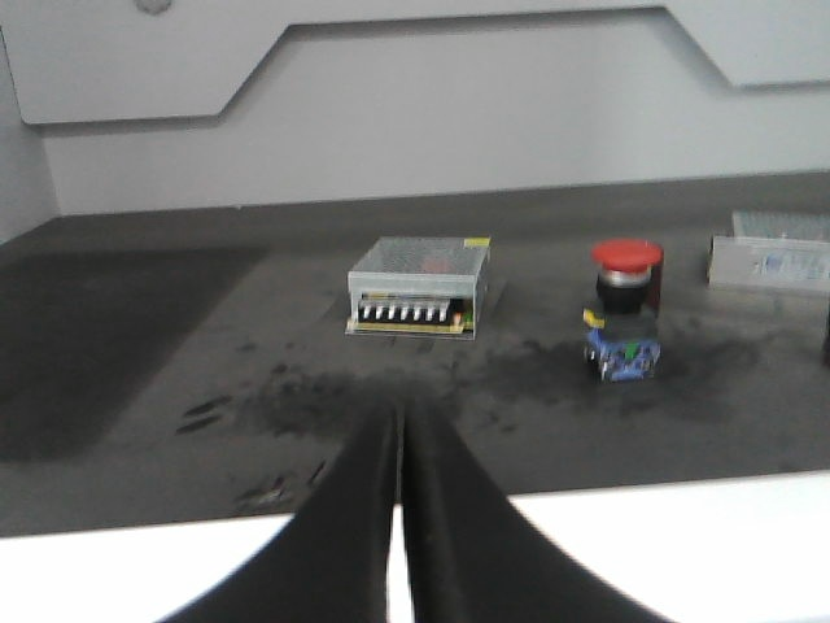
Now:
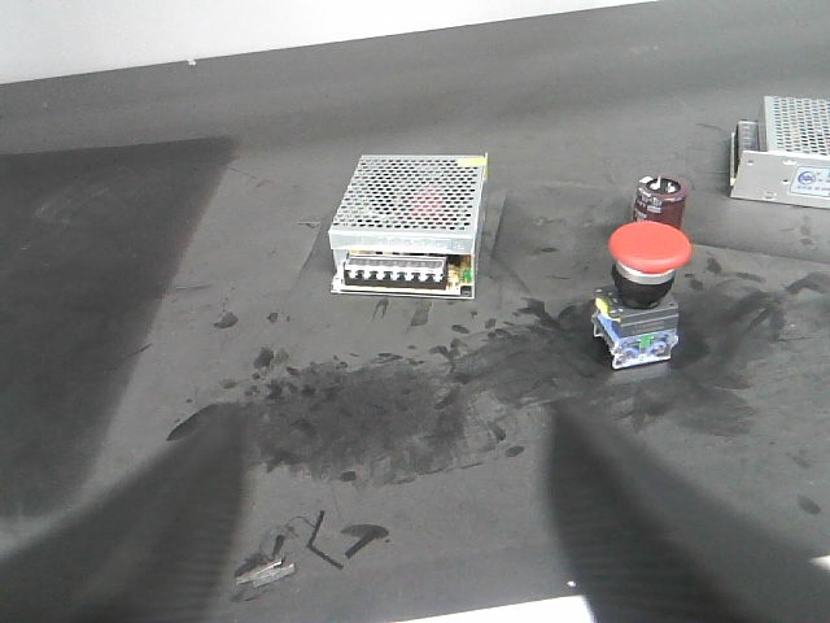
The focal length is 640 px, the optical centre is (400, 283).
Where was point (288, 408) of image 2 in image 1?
[298, 399]
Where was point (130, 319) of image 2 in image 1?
[158, 345]
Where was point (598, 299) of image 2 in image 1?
[585, 312]
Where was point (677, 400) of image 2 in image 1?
[662, 401]
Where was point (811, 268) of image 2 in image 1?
[783, 326]
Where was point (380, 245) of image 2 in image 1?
[393, 288]
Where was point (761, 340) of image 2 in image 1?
[739, 367]
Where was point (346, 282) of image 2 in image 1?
[360, 321]
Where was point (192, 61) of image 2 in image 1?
[239, 207]
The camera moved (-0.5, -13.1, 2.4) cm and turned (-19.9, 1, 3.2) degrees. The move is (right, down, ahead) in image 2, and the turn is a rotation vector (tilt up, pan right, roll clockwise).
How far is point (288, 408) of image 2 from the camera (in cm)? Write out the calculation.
Match in image 1: (298, 399)
Lens distortion: small
Without the rotation = (298, 399) rotated by (19.9, -1, -3.2) degrees = (287, 180)
Disparity in y = 180 − 408 = -228 px
Pixels from centre = 180 − 283 = -103 px
Depth = (focal length × move down − pixels from centre × move ahead) ÷ disparity = (640 × (-13.1) − (-103) × 2.4) ÷ (-228) = (-8384 − (-247.2)) ÷ (-228) = -8136.8 ÷ (-228) = 35.7 cm
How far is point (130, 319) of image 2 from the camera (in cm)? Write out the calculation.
Match in image 1: (158, 345)
Lens distortion: small
Without the rotation = (158, 345) rotated by (19.9, -1, -3.2) degrees = (137, 133)
Disparity in y = 133 − 319 = -186 px
Pixels from centre = 133 − 283 = -150 px
Depth = (focal length × move down − pixels from centre × move ahead) ÷ disparity = (640 × (-13.1) − (-150) × 2.4) ÷ (-186) = (-8384 − (-360)) ÷ (-186) = -8024 ÷ (-186) = 43.1 cm
